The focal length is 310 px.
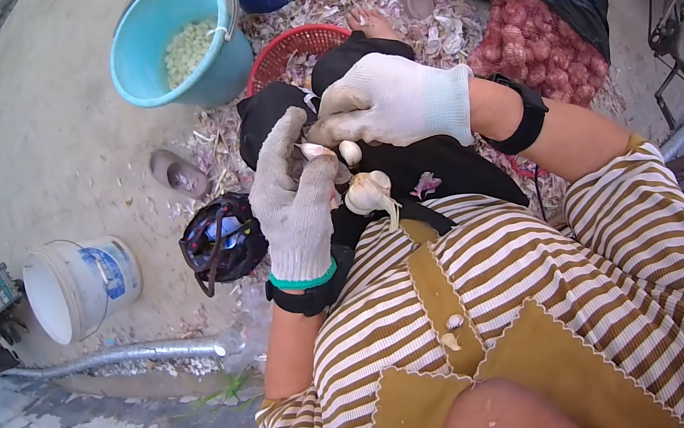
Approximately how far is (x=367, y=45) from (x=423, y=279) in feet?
1.243

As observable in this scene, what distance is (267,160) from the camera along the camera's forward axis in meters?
0.235

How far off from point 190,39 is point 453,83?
0.790 meters

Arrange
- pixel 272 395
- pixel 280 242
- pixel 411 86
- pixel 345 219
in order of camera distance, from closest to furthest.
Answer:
pixel 411 86, pixel 280 242, pixel 272 395, pixel 345 219

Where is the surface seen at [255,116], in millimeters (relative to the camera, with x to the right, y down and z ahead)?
(-116, -131, 393)

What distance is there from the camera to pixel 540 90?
0.624m

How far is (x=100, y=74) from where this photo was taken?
0.799m

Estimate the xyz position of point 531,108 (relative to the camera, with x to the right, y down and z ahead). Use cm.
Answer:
(14.2, -7.3, 18.8)

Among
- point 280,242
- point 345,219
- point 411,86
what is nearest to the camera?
point 411,86

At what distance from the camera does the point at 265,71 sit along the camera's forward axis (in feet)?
2.340

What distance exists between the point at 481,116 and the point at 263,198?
0.179m

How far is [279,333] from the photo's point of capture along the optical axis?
0.295 metres

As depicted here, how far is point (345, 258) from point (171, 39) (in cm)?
77.3

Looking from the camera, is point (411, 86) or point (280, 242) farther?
point (280, 242)

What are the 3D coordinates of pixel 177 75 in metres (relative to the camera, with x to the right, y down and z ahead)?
(-0.452, -0.381, 0.706)

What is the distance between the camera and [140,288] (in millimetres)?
901

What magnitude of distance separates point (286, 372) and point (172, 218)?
2.452 feet

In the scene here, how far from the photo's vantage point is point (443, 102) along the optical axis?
0.193 m

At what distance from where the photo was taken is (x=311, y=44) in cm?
69.2

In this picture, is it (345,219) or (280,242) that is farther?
(345,219)

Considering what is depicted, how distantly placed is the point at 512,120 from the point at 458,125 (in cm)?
4.7

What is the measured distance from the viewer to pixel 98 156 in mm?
856
